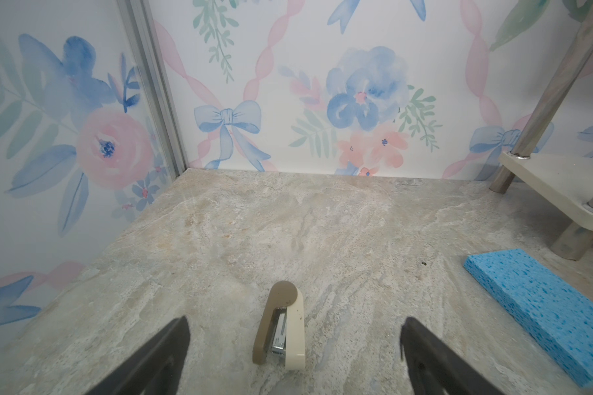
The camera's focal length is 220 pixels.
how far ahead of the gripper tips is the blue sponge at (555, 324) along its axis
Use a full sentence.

To be level with the blue sponge at (555, 324), the gripper must still advance 2.7 inches.

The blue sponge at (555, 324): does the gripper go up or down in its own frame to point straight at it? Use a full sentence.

To aim directly at the blue sponge at (555, 324), the end effector must shift, in its own frame, down.

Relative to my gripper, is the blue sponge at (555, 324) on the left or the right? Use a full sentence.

The blue sponge at (555, 324) lies to the gripper's right.

